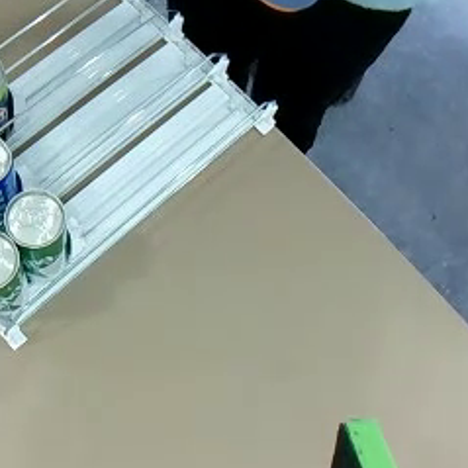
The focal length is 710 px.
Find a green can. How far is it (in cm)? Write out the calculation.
Position in the image: (36, 220)
Edges: (17, 243), (65, 222)
Apparent span = sqrt((65 - 17)^2 + (243 - 222)^2) = 52 px
Real span: about 4.4 cm
Depth = focal length * real span / apparent span = 710 * 4.4 / 52 = 60.1 cm
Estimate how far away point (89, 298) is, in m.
0.712
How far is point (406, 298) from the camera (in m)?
0.732
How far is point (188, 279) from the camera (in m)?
0.723
